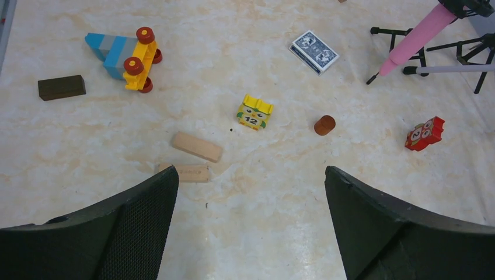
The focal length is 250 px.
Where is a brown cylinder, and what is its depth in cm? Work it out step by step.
Pixel: (325, 125)
Edge pixels: (316, 132), (333, 118)
Apparent size = √((333 − 316)² + (132 − 118)²) = 22 px
Physical size ≈ 3.9 cm
Depth = focal length × physical size ÷ apparent size = 250 × 3.9 ÷ 22 = 44.3 cm
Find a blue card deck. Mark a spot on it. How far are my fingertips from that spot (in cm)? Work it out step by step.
Where the fingertips would meet: at (251, 172), depth ≈ 14.9 cm
Blue card deck: at (310, 49), depth ≈ 52.8 cm
Forward = object depth − fingertip depth = 52.8 − 14.9 = 37.9 cm
Right of the fingertips ≈ 12.3 cm
Down from the fingertips ≈ -21.0 cm
Distance = √(forward² + right² + down²) = √(37.9² + 12.3² + (-21.0)²) = 45.0 cm
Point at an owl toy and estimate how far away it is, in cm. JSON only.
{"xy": [425, 135], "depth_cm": 45.9}
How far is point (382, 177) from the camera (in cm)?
46.7
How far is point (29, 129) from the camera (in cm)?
37.1
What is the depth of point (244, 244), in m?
0.374
